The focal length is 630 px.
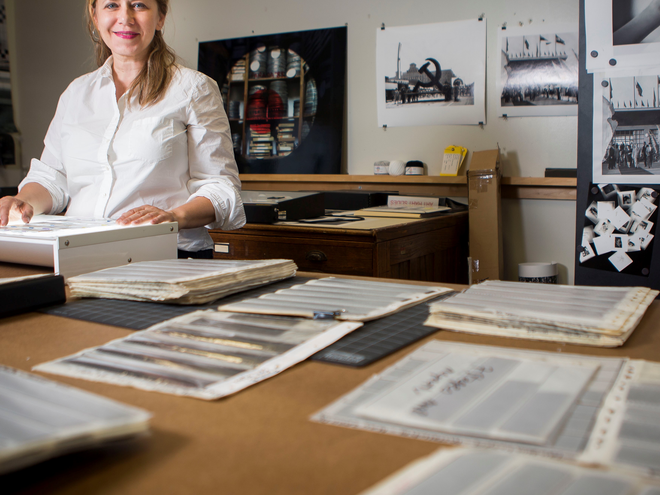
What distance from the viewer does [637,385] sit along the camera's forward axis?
1.89 ft

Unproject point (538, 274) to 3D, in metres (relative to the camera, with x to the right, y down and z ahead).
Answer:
(0.88, 0.11, 2.62)

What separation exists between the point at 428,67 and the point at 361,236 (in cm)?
109

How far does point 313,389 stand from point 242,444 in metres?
0.13

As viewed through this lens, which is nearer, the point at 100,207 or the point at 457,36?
the point at 100,207

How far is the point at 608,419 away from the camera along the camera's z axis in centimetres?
51

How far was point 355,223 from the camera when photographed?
241 cm

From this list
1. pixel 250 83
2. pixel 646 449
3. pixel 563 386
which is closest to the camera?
pixel 646 449

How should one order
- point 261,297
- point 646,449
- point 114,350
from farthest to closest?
1. point 261,297
2. point 114,350
3. point 646,449

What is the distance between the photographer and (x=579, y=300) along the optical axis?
2.82 feet

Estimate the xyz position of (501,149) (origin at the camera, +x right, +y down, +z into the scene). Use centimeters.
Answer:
(77, -44, 278)

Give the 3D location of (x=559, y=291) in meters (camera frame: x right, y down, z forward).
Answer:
(0.34, 0.06, 0.92)

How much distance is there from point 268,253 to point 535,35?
1.46m

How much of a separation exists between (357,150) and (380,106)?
253 mm

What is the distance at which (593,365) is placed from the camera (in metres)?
0.64

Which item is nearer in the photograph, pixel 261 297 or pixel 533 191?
pixel 261 297

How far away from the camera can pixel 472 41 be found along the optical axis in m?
2.78

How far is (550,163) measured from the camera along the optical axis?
2687mm

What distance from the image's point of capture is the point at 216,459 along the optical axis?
1.65ft

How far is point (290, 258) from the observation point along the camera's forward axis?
2.50 metres

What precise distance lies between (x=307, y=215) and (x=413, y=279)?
588 mm

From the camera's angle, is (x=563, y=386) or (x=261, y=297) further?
(x=261, y=297)

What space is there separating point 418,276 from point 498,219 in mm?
460
